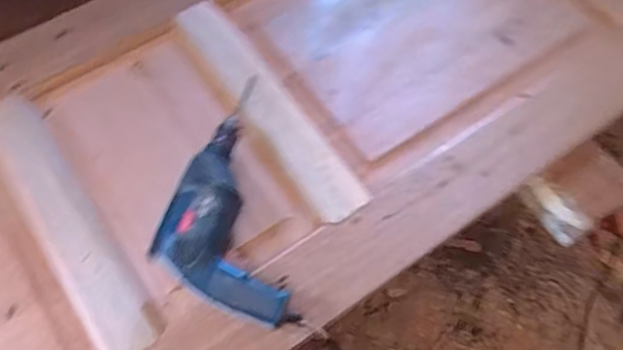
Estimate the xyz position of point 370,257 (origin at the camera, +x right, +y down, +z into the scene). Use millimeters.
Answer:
(74, 103, 697)

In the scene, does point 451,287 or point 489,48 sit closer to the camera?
point 489,48

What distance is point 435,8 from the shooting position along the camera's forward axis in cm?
90.2

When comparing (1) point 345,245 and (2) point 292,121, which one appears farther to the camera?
(2) point 292,121

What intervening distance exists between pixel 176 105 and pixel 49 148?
179 millimetres

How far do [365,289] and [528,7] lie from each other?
1.792 feet

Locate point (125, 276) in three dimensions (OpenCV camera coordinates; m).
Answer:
(-0.229, 0.125, 0.683)

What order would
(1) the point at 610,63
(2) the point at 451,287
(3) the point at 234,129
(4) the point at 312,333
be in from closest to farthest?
(4) the point at 312,333, (3) the point at 234,129, (1) the point at 610,63, (2) the point at 451,287

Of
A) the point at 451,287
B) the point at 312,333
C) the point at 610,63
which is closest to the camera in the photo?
the point at 312,333

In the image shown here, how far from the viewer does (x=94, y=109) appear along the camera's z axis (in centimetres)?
80.2

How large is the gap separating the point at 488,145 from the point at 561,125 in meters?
0.11

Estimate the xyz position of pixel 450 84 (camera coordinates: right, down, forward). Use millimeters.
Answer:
(205, -134, 828)

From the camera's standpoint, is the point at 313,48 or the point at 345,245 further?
the point at 313,48

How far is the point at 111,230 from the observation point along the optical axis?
706mm

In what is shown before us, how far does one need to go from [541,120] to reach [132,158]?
574 mm

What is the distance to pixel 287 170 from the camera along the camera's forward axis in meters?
0.76

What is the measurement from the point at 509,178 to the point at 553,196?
89mm

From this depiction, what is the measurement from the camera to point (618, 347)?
4.971ft

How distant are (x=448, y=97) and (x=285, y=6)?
0.30 m

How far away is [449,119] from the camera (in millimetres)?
801

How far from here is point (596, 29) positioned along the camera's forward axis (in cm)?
88.7

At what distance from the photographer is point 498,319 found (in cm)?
153.5

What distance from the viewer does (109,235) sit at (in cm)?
70.4
